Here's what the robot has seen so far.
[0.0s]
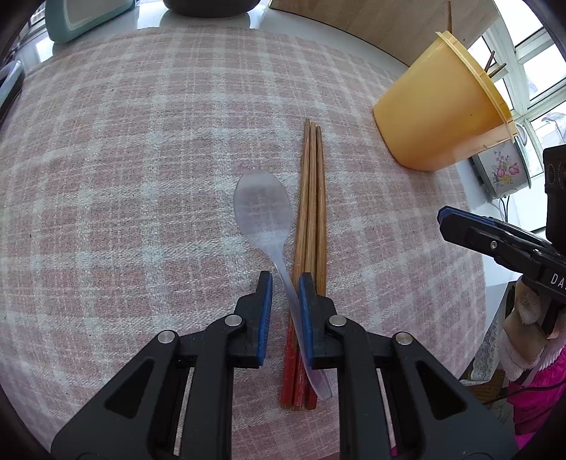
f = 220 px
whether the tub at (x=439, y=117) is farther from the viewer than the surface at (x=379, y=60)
no
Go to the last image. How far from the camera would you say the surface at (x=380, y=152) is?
20.5 centimeters
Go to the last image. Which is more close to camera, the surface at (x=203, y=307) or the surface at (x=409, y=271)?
the surface at (x=203, y=307)
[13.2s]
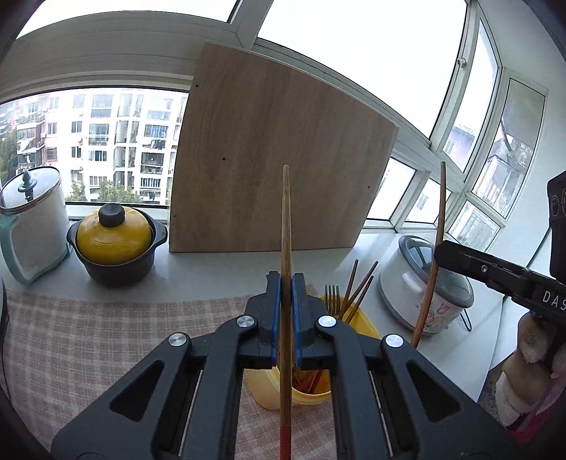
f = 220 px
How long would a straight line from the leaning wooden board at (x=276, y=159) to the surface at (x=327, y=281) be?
30.8 centimeters
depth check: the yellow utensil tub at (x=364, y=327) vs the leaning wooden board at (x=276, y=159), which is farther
the leaning wooden board
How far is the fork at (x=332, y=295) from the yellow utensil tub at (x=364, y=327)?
6.3 centimeters
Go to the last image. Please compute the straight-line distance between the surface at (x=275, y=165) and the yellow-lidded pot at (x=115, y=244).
33.3 centimeters
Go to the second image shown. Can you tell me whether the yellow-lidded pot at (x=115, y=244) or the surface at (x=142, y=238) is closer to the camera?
the yellow-lidded pot at (x=115, y=244)
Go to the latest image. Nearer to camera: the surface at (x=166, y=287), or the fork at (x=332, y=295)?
the fork at (x=332, y=295)
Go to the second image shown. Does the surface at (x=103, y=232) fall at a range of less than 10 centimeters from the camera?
no
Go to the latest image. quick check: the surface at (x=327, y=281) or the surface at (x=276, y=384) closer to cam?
the surface at (x=276, y=384)
